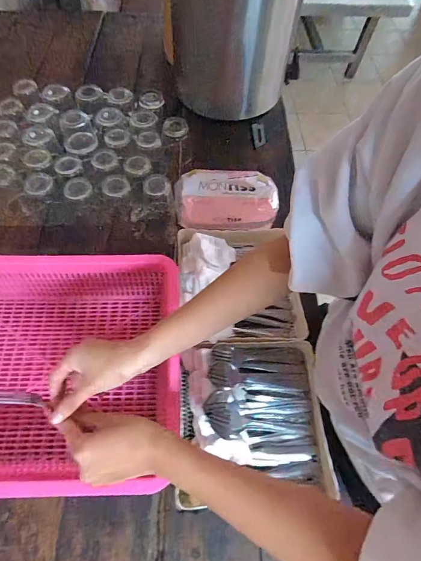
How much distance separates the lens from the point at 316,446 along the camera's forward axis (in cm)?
53.3

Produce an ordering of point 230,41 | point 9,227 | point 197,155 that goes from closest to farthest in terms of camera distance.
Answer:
point 230,41
point 9,227
point 197,155

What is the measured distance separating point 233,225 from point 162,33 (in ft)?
2.764

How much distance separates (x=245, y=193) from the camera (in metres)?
0.644

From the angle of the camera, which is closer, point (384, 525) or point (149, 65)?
point (384, 525)

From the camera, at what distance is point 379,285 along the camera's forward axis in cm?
27.8

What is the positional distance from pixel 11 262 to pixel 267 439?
46.6 cm

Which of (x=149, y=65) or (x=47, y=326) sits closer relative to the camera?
(x=47, y=326)

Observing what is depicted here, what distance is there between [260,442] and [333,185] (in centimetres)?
38.1

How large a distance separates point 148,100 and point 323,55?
180.5cm

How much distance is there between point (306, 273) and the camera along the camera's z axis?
0.339 metres

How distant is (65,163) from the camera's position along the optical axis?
25.33 inches

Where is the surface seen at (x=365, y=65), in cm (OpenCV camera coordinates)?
(104.4, -147.3, 224.4)

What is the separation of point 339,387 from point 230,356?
0.555 feet

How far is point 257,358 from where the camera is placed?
0.561 m

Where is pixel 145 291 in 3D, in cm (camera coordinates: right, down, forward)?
(-11.9, 1.6, 61.1)

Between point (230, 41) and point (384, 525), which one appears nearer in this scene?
point (384, 525)

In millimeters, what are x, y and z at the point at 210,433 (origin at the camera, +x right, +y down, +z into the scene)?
(-3, 206, 488)

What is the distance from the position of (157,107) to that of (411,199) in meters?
0.674

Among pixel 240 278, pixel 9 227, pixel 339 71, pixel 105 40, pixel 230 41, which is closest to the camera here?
pixel 240 278

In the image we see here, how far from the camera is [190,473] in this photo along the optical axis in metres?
0.341

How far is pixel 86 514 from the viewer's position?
500mm

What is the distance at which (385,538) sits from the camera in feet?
0.828
